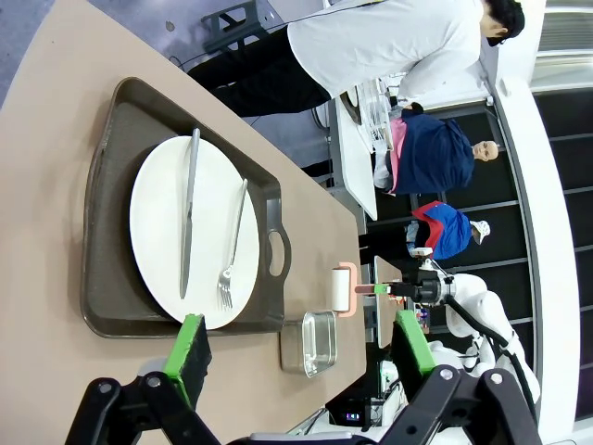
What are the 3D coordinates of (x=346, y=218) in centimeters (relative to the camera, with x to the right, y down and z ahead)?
(17.9, -3.2, 116.1)

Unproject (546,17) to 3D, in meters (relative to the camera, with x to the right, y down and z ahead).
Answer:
(3.253, -2.729, 2.829)

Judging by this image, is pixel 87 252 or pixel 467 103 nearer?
pixel 87 252

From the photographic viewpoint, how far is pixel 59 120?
26.7 cm

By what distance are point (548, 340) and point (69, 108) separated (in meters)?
5.12

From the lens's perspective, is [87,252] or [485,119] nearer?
[87,252]

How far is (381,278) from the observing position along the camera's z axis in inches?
84.13

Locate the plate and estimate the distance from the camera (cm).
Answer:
(195,233), 43.1 cm

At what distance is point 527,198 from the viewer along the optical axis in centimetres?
398.6

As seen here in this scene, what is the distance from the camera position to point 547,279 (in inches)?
143.77

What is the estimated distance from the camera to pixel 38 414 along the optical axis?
197 mm

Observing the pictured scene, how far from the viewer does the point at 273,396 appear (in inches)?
22.05

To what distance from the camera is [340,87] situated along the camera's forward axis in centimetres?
117.3

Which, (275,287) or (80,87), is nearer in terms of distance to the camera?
(80,87)

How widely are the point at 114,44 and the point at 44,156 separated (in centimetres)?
18.0

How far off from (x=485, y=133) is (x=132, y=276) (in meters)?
5.60

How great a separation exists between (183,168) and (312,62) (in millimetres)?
867

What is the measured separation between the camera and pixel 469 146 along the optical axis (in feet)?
7.00
